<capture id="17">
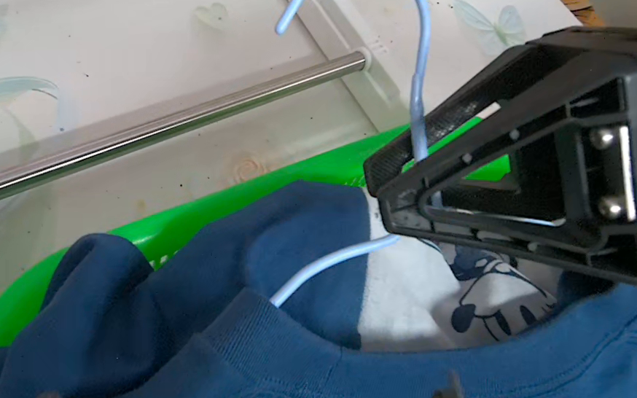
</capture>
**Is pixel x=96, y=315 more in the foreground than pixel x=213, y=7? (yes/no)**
yes

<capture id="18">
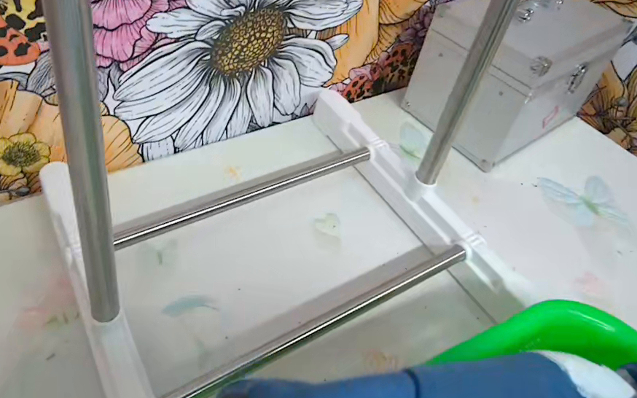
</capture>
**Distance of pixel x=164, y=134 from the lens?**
59.3 cm

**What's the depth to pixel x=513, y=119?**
65.0 cm

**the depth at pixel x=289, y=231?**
56.7 cm

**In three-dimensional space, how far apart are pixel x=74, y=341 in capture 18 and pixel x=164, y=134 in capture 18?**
25.8 cm

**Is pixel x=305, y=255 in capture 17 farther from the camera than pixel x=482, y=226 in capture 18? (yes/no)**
no

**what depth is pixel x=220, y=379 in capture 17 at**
16.8 cm

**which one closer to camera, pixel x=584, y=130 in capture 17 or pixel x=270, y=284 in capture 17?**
pixel x=584, y=130 in capture 17

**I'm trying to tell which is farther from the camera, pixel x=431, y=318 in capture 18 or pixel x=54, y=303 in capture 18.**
pixel x=431, y=318 in capture 18

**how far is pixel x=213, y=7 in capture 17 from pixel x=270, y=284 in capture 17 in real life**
31.8 cm

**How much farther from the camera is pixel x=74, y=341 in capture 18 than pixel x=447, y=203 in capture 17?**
22.3 cm

